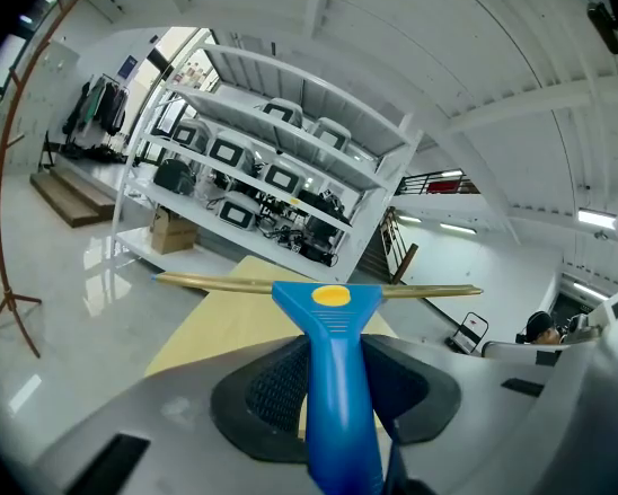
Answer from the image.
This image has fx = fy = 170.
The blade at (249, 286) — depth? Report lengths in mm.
140 mm
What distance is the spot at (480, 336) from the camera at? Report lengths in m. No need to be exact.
1.86 m
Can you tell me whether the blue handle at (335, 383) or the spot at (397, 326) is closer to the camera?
the blue handle at (335, 383)
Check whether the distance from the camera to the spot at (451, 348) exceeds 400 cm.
no
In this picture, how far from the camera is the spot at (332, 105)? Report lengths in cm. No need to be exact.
114 cm
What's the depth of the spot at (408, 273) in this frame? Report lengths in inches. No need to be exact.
202 in
